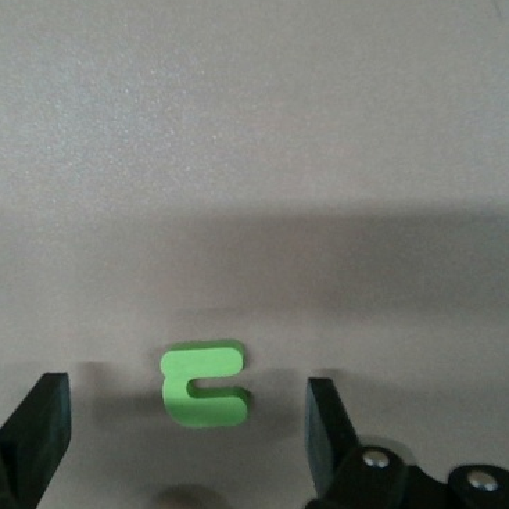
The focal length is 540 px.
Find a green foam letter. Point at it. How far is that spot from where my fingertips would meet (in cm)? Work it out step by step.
Where the fingertips would meet: at (186, 413), depth ≈ 16.4 cm
Green foam letter: at (196, 408), depth ≈ 15.6 cm
Ahead = object depth − fingertip depth = 15.6 − 16.4 = -0.8 cm
Right of the fingertips ≈ 0.3 cm
Down from the fingertips ≈ -0.4 cm
Straight-line distance = √(ahead² + right² + down²) = √((-0.8)² + 0.3² + (-0.4)²) = 0.9 cm
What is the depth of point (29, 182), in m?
0.17
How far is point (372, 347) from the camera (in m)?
0.16
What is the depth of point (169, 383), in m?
0.16
